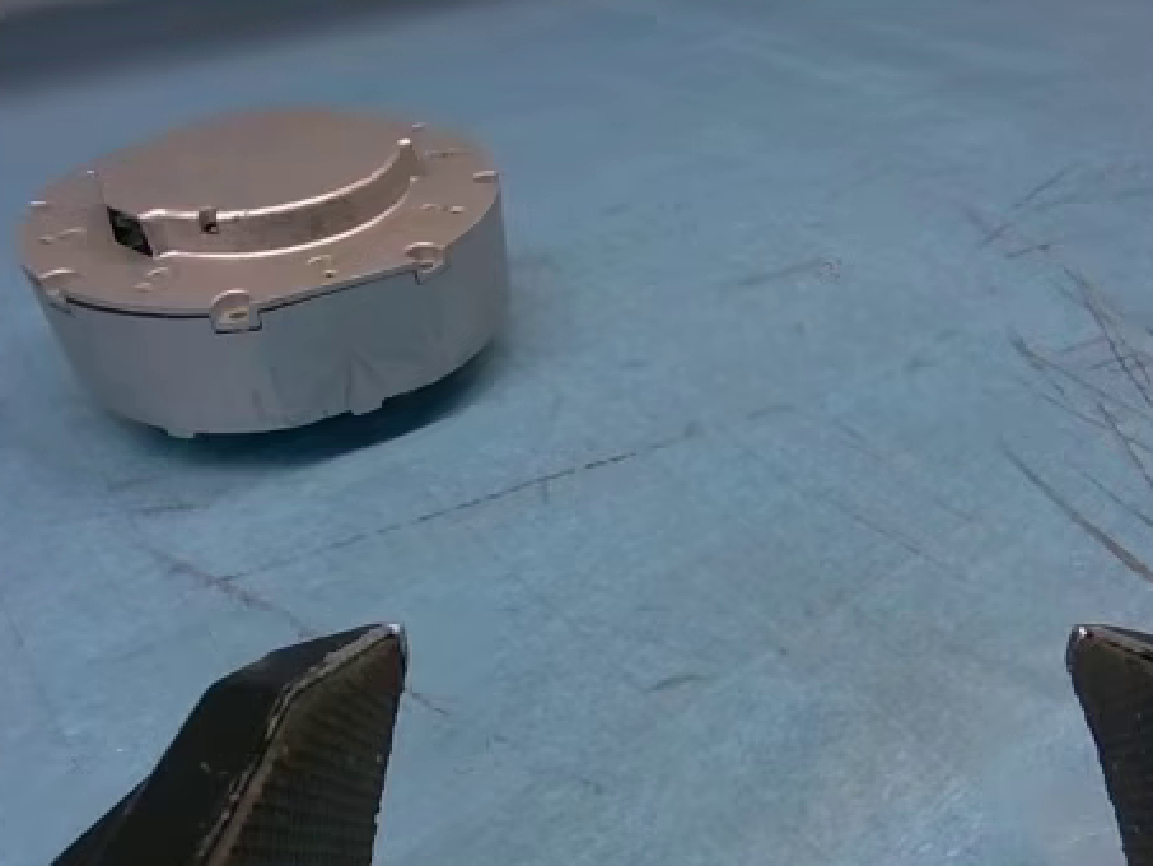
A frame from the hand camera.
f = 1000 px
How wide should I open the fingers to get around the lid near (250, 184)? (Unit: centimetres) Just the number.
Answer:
8.9
